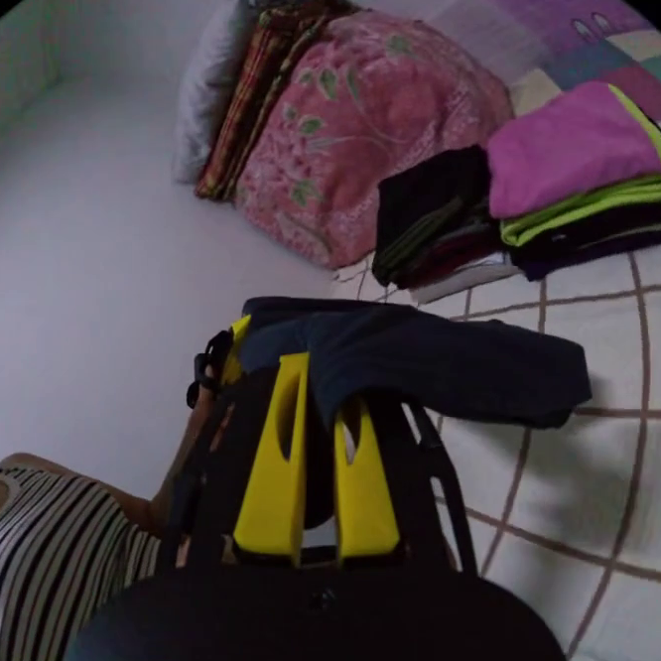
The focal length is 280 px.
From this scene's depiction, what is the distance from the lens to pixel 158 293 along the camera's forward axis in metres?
1.22

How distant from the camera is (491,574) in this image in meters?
0.28

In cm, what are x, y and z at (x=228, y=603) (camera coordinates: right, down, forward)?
(-2.0, 5.1, 3.3)

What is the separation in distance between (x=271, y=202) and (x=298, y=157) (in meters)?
0.33

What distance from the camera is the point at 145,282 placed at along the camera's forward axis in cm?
121.0

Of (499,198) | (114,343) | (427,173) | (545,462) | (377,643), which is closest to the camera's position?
(377,643)

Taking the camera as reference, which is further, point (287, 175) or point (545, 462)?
point (287, 175)

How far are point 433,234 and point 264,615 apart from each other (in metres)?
0.67

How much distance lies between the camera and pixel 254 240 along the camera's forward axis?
4.817ft

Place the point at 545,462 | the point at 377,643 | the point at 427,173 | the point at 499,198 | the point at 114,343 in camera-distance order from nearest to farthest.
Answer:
the point at 377,643 < the point at 545,462 < the point at 499,198 < the point at 427,173 < the point at 114,343

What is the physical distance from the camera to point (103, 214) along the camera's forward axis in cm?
119.0

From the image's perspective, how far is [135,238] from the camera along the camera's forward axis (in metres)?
1.24

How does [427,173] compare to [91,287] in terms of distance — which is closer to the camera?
[427,173]

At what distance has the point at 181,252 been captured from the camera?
1312 mm

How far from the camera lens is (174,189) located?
137.3 cm

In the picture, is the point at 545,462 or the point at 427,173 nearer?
the point at 545,462

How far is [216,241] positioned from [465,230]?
1.26m

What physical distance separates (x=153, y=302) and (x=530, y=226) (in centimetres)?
143.8

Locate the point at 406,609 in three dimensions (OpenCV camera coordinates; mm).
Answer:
(15, 51, 33)

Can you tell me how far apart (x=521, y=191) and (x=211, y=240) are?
1380 millimetres

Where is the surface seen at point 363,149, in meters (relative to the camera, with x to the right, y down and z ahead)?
(0.113, -0.627, 0.867)

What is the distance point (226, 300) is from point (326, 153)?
2.628 ft

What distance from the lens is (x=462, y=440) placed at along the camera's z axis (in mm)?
465
